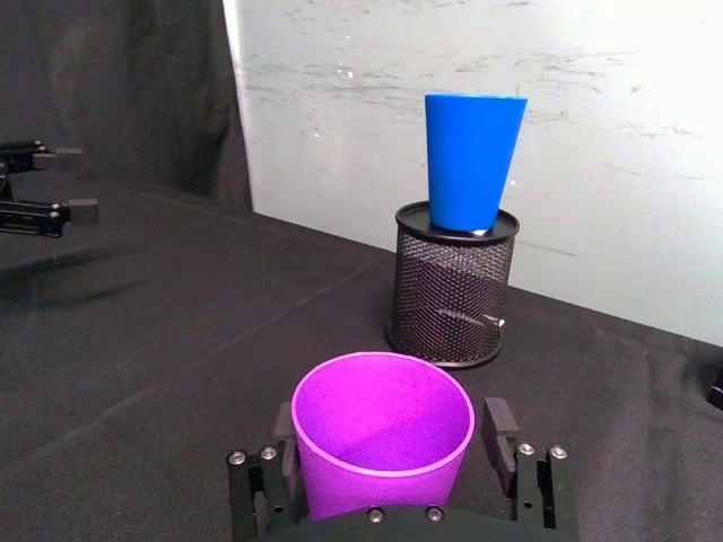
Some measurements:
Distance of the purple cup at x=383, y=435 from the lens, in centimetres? 19 centimetres
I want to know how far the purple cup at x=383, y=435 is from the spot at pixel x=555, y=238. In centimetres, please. 56 centimetres
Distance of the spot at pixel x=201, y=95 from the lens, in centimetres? 89 centimetres
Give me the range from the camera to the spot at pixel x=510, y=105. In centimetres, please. 25 centimetres
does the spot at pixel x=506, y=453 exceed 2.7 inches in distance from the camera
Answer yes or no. yes
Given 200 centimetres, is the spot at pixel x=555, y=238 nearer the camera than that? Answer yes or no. yes
